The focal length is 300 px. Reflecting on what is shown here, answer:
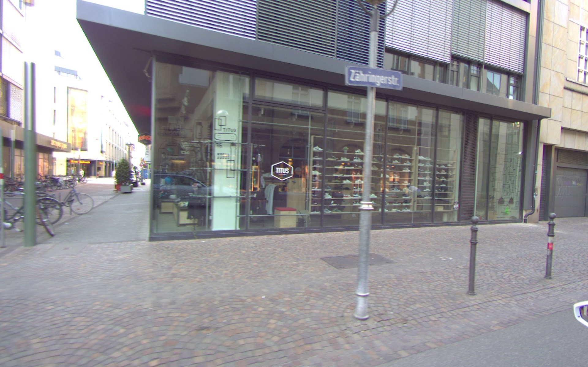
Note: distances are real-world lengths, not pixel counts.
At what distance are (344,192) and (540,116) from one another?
8865 millimetres

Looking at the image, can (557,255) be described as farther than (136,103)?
No

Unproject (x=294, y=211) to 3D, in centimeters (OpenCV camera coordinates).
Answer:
(-5, 74, 898)

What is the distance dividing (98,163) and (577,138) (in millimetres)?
75894

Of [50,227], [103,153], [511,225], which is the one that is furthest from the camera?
[103,153]

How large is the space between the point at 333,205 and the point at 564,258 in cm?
578

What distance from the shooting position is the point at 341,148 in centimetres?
1647

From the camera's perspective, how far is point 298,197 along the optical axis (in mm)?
9192

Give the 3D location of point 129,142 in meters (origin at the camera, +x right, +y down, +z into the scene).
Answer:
(-12.76, -3.16, 23.00)

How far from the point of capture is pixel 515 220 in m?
11.5

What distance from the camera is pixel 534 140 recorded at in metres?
11.5

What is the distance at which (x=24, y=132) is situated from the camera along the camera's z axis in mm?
5489

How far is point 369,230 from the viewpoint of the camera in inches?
322

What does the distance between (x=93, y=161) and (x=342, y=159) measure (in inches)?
2417

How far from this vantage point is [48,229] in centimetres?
640

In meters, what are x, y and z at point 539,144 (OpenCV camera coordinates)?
(9.94, -1.62, 12.31)

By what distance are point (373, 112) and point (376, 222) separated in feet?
19.7

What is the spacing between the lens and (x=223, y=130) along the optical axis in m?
7.26

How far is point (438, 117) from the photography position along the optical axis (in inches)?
403

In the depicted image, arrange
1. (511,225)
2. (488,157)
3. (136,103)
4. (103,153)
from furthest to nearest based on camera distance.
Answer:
(103,153) > (488,157) > (136,103) > (511,225)

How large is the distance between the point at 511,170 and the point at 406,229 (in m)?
6.86

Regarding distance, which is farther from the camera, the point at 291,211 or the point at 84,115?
the point at 84,115

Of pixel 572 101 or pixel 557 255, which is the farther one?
pixel 572 101
